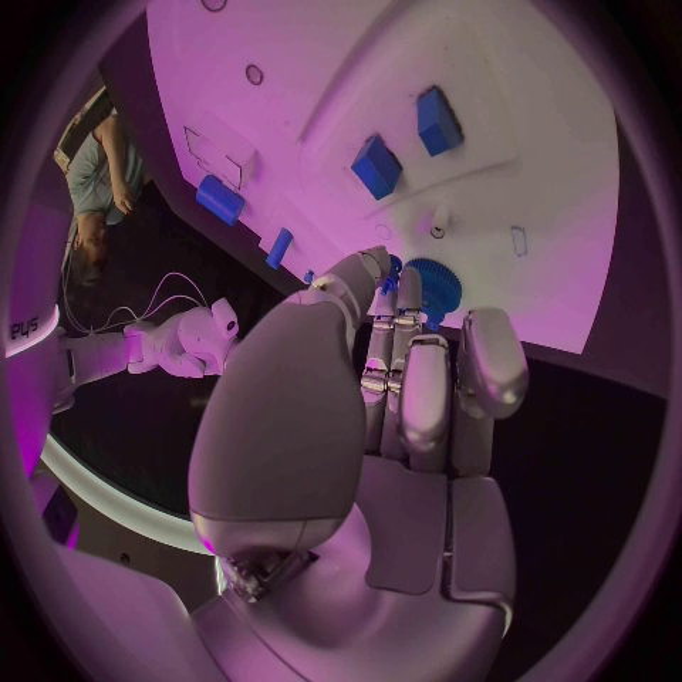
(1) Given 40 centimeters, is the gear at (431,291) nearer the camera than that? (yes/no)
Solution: yes
